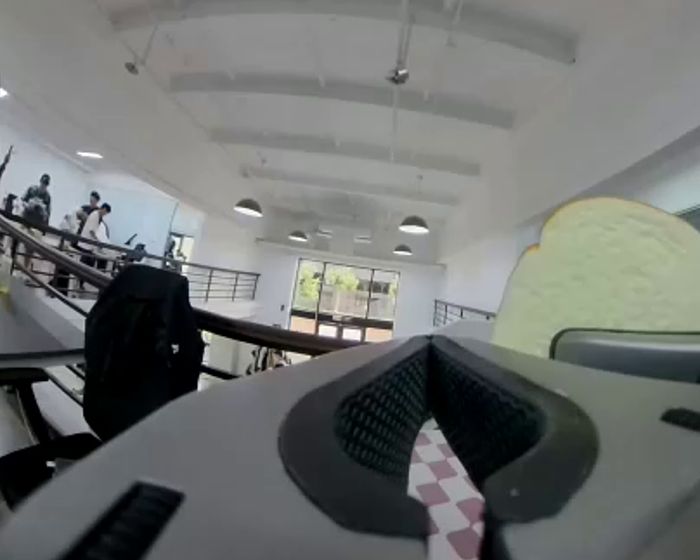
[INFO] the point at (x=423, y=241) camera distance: 5.73 metres
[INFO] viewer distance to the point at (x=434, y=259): 5.74 metres
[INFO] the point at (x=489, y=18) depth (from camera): 1.13 metres
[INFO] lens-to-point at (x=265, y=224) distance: 6.35 metres
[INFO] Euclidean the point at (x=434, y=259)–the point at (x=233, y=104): 4.85 metres
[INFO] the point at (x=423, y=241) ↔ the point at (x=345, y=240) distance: 1.80 metres
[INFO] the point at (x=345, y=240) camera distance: 6.11 metres
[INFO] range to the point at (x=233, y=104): 3.12 metres
